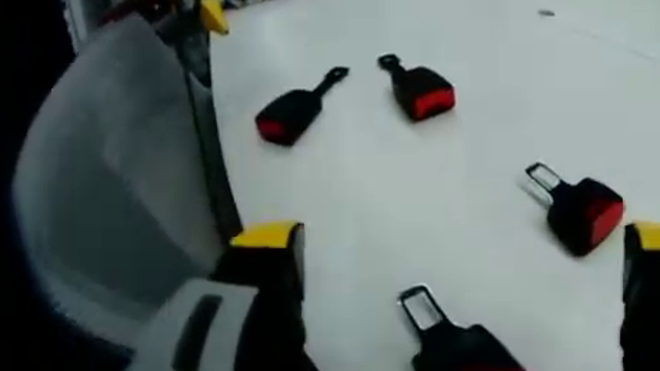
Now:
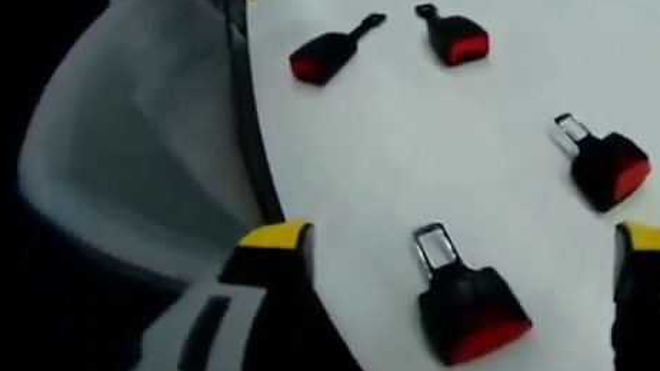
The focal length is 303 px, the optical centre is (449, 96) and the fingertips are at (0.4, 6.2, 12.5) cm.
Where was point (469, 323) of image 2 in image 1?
out of view
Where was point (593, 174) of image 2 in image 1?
[569, 221]
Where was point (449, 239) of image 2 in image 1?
[433, 300]
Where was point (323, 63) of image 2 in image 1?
[289, 123]
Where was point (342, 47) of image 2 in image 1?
[307, 106]
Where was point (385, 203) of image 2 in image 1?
[365, 266]
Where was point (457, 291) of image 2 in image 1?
[449, 349]
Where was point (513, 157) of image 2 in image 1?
[488, 211]
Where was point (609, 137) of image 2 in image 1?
[582, 183]
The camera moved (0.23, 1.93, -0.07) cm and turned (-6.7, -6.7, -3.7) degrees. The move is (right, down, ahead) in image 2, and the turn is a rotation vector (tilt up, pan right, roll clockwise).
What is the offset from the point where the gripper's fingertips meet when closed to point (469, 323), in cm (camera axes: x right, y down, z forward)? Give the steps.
Match in image 1: out of view, so can't triangulate
Estimated depth ≈ 11.5 cm
Right of the camera ≈ 0.9 cm
Down from the camera ≈ 10.9 cm
Offset = (right, down, depth) - fingertips = (0.9, 10.9, 11.5) - (0.4, 6.2, 12.5) = (0.5, 4.7, -1.0) cm
Between the fingers? no
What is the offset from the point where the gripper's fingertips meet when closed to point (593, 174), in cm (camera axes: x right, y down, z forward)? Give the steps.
Match in image 1: (569, 221)
Lens distortion: too large to triangulate
Estimated depth ≈ 18.8 cm
Right of the camera ≈ 9.9 cm
Down from the camera ≈ 5.4 cm
Offset = (right, down, depth) - fingertips = (9.9, 5.4, 18.8) - (0.4, 6.2, 12.5) = (9.5, -0.8, 6.3) cm
Between the fingers? no
